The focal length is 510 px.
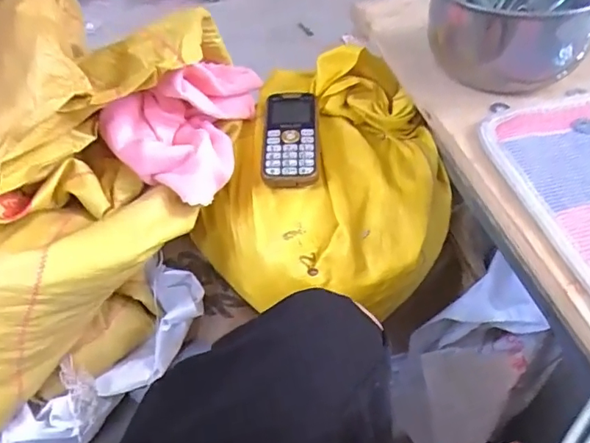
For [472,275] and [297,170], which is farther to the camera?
[472,275]

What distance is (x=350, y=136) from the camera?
569 mm

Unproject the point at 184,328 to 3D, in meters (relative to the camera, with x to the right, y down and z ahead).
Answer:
(-0.122, 0.117, 0.559)

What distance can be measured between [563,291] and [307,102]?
12.85 inches

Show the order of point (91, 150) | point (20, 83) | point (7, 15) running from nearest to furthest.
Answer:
point (20, 83), point (7, 15), point (91, 150)

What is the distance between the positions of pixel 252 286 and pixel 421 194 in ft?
0.659

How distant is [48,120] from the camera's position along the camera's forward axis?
16.19 inches

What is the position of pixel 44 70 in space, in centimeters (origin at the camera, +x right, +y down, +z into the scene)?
(-20.0, -12.1, 40.4)

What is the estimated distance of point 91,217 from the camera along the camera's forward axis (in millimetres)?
477

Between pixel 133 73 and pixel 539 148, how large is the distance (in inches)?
14.77

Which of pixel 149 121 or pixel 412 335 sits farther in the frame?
pixel 412 335

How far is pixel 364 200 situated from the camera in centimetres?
52.1

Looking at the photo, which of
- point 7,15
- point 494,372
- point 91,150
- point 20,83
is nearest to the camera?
point 20,83

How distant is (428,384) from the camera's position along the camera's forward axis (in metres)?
0.587

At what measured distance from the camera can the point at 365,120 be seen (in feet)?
1.961

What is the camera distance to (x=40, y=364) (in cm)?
47.6

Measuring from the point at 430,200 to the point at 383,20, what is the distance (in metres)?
0.298

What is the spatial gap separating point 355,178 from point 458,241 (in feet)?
0.475

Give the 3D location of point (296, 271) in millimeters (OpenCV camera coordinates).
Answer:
(1, 48, 489)

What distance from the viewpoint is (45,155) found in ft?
1.471

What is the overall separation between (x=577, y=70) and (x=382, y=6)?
0.265m

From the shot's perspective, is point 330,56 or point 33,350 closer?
point 33,350

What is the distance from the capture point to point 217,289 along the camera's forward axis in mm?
568
